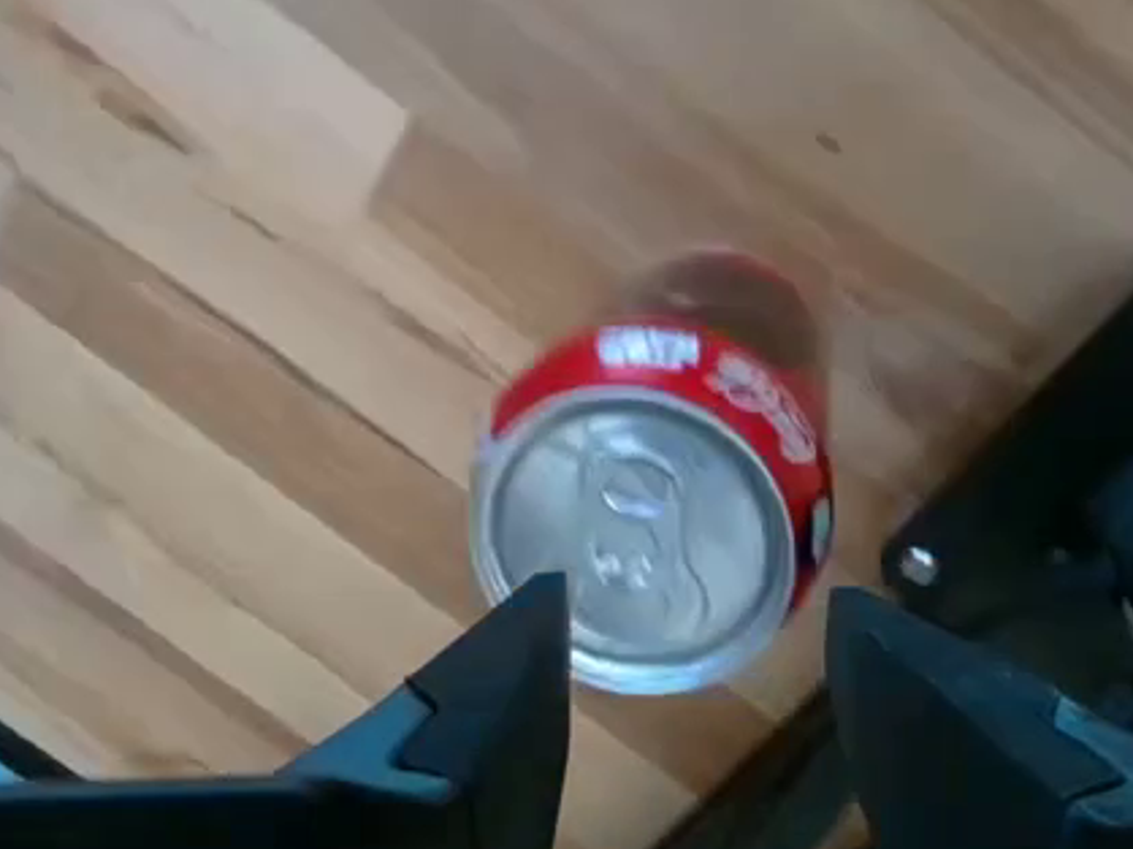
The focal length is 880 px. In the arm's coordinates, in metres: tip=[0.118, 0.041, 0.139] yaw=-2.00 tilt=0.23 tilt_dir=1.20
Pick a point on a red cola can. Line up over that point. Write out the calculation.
Red cola can: at (649, 508)
Where the gripper would land: (751, 516)
Gap right in the picture ≈ -0.016 m
Gap up in the picture ≈ -0.001 m
Picture right, in the arm's axes = (cos(yaw), sin(yaw)) = (cos(-2.00), sin(-2.00)) = (-0.416, -0.909)
Picture up, in the arm's axes = (-sin(yaw), cos(yaw)) = (0.909, -0.416)
Move = gap right × picture right + gap up × picture up = -0.016 × (-0.416, -0.909) + (-0.001) × (0.909, -0.416) = (0.006, 0.015) m
Goal = tip + move = (0.118, 0.041) + (0.006, 0.015) = (0.124, 0.056) m
Distance to move = √(0.006² + 0.015²) = 0.016 m
Lined up to begin with (within 0.02 m)? 0.016 < 0.02, so yes
